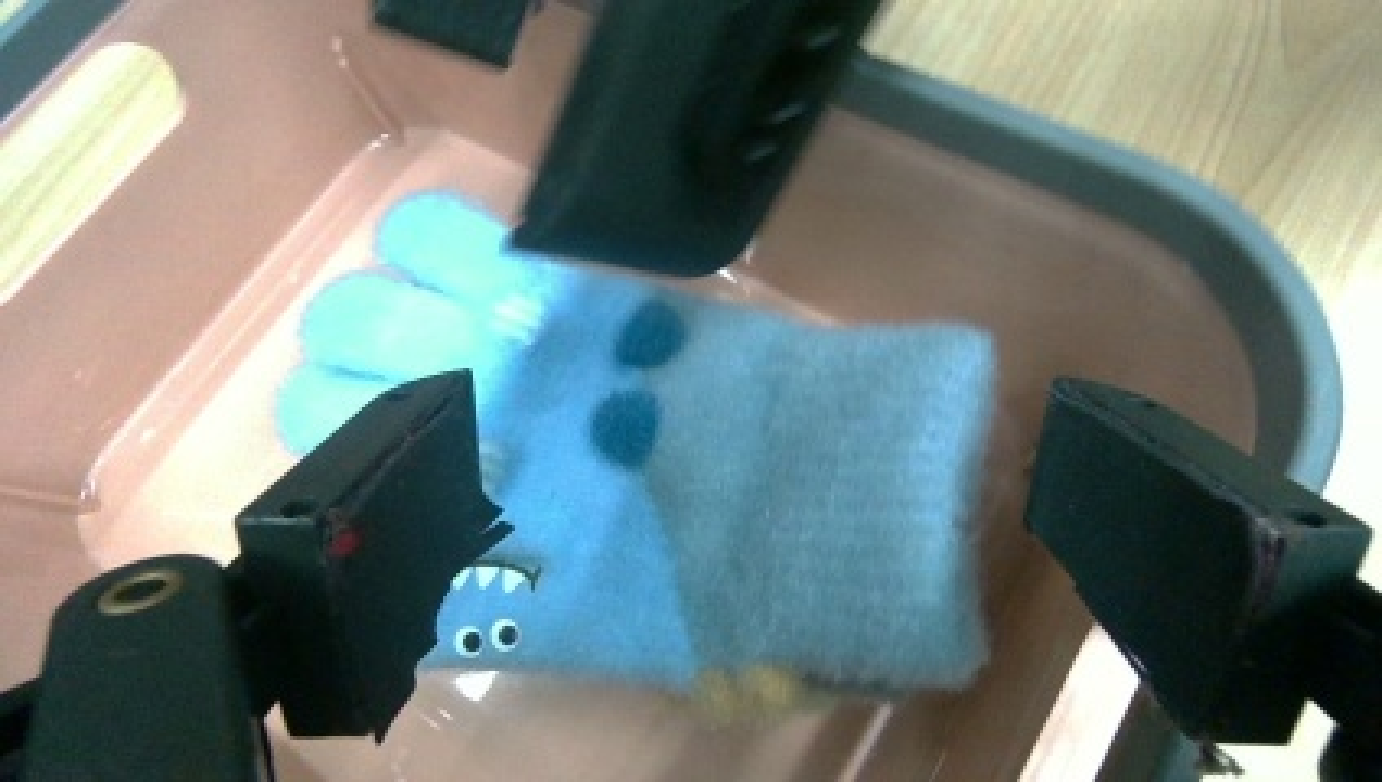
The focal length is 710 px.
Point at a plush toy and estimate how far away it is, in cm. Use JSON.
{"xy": [731, 448], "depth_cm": 12.1}
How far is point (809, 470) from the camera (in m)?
0.12
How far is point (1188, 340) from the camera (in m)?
0.12
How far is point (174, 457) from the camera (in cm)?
21.6
